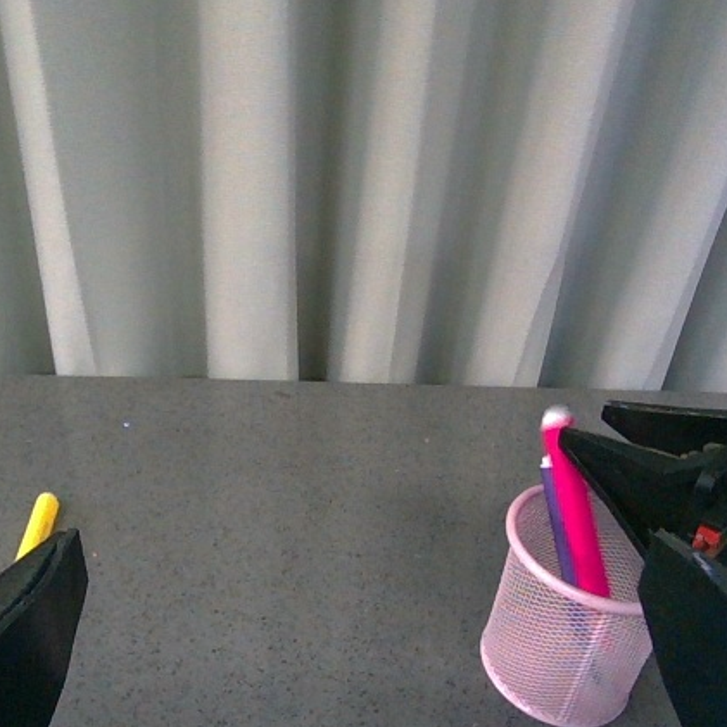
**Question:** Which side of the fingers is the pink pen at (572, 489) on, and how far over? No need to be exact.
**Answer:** right 12 cm

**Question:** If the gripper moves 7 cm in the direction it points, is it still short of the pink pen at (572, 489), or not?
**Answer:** yes

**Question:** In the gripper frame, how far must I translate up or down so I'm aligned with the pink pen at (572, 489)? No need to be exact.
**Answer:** down 11 cm

